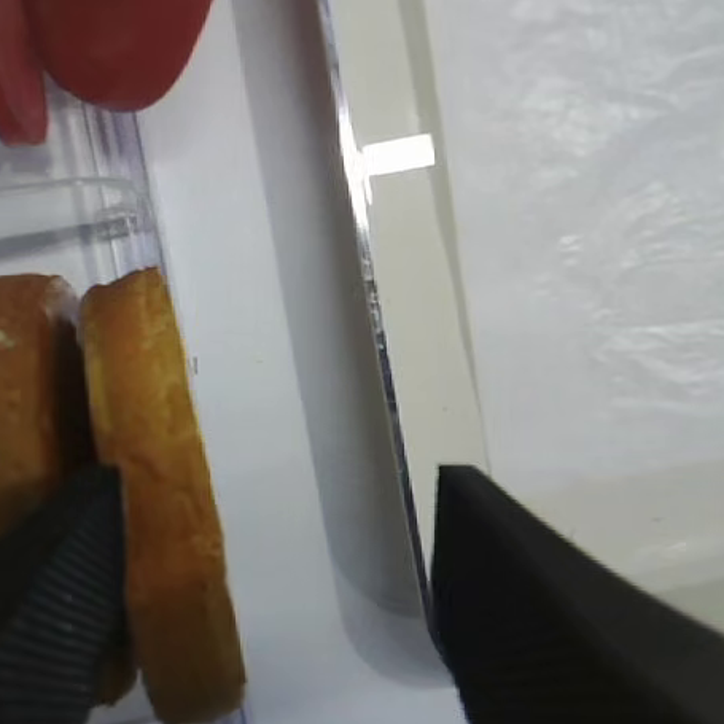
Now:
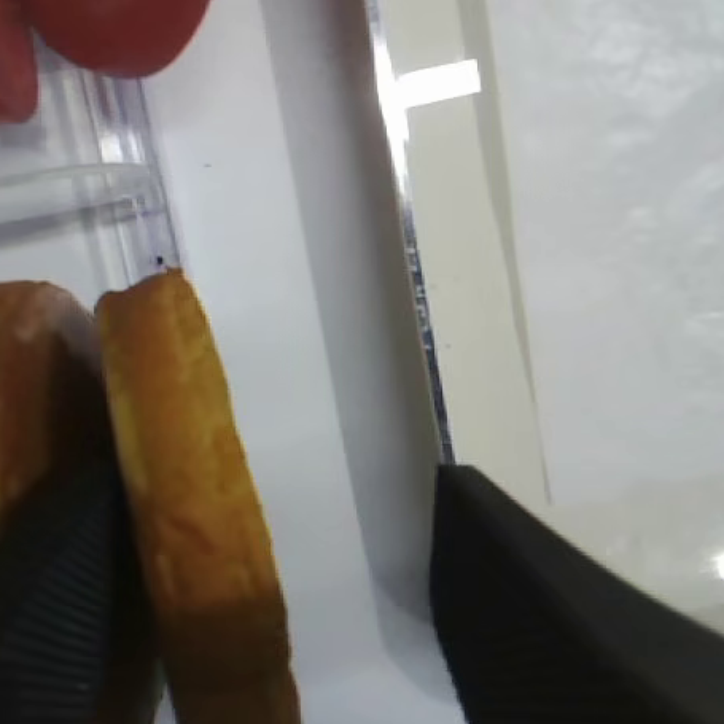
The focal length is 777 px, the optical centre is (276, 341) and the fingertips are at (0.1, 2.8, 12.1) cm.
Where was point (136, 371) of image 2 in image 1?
[108, 341]
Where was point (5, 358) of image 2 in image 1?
[35, 323]
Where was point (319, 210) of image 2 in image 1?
[287, 232]
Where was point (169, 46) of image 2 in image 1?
[161, 83]
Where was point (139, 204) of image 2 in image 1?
[131, 222]
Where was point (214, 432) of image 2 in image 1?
[168, 388]
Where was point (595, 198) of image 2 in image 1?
[530, 226]
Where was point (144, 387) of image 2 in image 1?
[114, 353]
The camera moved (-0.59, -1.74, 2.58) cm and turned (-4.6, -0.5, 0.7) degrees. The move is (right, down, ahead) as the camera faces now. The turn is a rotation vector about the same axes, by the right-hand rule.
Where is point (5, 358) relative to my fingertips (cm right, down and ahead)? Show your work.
In image 1: (35, 323)
Lens distortion: small
Corrected for the turn = (35, 323) rotated by (4.6, 0.5, -0.7) degrees = (41, 263)
Parallax in y = 263 - 358 = -95 px
Pixels from centre = 263 - 341 = -78 px
Depth = (focal length * move down - pixels from centre * move ahead) / parallax = (777 * (-1.74) - (-78) * 2.58) / (-95) = (-1351.98 - (-201.24)) / (-95) = -1150.74 / (-95) = 12.1 cm
Right of the camera = (x - centre x) * depth / focal length = (5 - 276) * 12.1 / 777 = -4.2 cm
Down from the camera = (y - centre y) * depth / focal length = (358 - 341) * 12.1 / 777 = 0.3 cm
From the fingertips = (right, down, depth) - fingertips = (-4.2, 0.3, 12.1) - (0.1, 2.8, 12.1) = (-4.3, -2.5, 0.0) cm
If I closed now, would that point be between the fingertips? no
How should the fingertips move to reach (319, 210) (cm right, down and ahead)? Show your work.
In image 1: (287, 232)
Lens distortion: small
Corrected for the turn = (287, 232) rotated by (4.6, 0.5, -0.7) degrees = (292, 167)
Parallax in y = 167 - 210 = -43 px
Pixels from centre = 167 - 341 = -174 px
Depth = (focal length * move down - pixels from centre * move ahead) / parallax = (777 * (-1.74) - (-174) * 2.58) / (-43) = (-1351.98 - (-448.92)) / (-43) = -903.06 / (-43) = 21.0 cm
Right of the camera = (x - centre x) * depth / focal length = (319 - 276) * 21.0 / 777 = 1.2 cm
Down from the camera = (y - centre y) * depth / focal length = (210 - 341) * 21.0 / 777 = -3.5 cm
From the fingertips = (right, down, depth) - fingertips = (1.2, -3.5, 21.0) - (0.1, 2.8, 12.1) = (1.1, -6.3, 8.9) cm
If I closed now, would that point be between the fingertips? no
